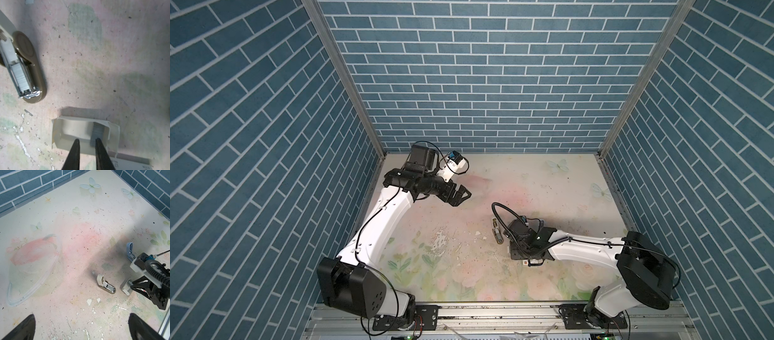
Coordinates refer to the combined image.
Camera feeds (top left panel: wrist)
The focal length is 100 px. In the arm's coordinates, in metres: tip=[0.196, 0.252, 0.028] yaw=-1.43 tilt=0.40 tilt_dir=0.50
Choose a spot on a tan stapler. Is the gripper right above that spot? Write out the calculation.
Tan stapler: pixel (30, 61)
Where the gripper would land: (87, 134)
Offset right in the picture ≈ -0.056 m
Offset up in the picture ≈ 0.075 m
Picture right, in the arm's axes = (cos(yaw), sin(yaw)) = (cos(-1.43), sin(-1.43)) = (0.140, -0.990)
Picture up, in the arm's axes = (-sin(yaw), cos(yaw)) = (0.990, 0.140)
Move = offset right × picture right + offset up × picture up = -0.056 × (0.140, -0.990) + 0.075 × (0.990, 0.140) = (0.066, 0.066) m
New position = tip + move = (0.196, 0.252) + (0.066, 0.066) = (0.262, 0.318) m
Distance to move = √(0.066² + 0.066²) = 0.093 m
Lined up (within 0.02 m)? 0.093 ≥ 0.02, so no
